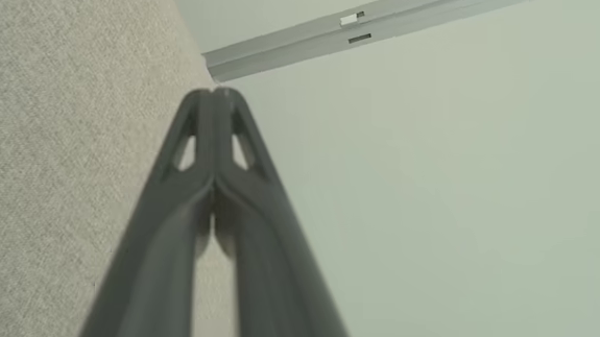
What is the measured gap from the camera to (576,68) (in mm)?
768

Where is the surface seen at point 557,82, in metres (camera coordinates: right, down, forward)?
(0.360, -0.123, 0.786)

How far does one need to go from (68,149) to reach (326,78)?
2.079ft

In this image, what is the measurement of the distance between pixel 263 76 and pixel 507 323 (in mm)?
782

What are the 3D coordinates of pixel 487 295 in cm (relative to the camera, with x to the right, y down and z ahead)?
(37.1, 24.9, 117.2)

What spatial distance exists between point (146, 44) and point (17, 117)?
0.136 metres

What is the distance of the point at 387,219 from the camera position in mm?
1038

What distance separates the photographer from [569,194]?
3.104 feet

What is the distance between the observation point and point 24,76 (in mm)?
190

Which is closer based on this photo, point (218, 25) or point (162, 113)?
point (162, 113)

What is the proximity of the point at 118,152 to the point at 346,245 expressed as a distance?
2.921 feet

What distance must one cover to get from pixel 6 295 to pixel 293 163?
0.797 m

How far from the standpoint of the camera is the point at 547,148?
87.8 centimetres

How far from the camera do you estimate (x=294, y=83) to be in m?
0.827

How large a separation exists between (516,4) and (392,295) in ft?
2.305

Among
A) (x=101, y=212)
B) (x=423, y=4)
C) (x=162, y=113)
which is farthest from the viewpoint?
(x=423, y=4)

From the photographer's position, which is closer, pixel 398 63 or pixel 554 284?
pixel 398 63

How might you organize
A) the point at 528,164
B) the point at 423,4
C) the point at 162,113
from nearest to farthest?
1. the point at 162,113
2. the point at 423,4
3. the point at 528,164

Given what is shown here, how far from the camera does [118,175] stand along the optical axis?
9.69 inches

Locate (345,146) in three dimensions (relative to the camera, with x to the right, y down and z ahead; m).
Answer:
(0.079, -0.038, 0.917)

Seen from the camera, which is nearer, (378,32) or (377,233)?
(378,32)

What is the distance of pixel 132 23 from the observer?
0.964 ft

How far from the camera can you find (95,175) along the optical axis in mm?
228
